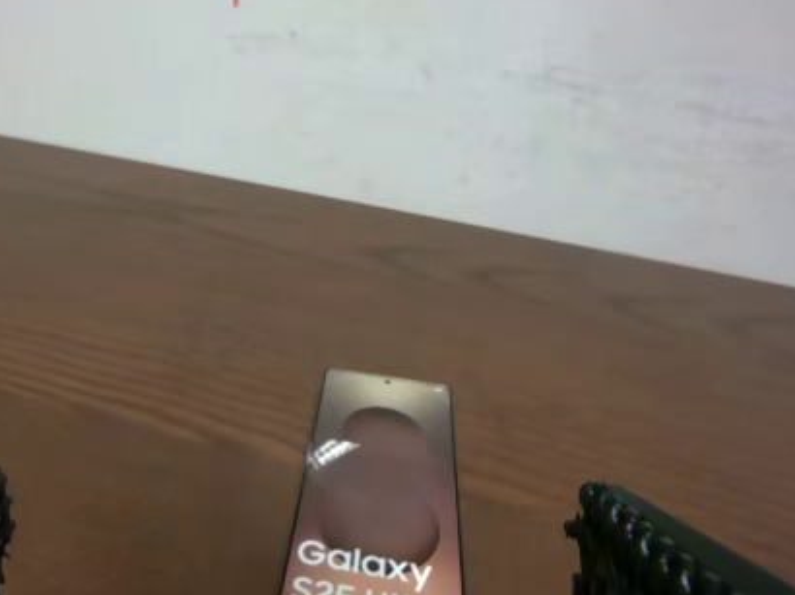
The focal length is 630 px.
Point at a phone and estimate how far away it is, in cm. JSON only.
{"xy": [373, 588], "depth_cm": 26.1}
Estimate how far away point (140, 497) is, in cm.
29.8
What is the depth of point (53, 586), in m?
0.256
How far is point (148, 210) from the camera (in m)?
0.553
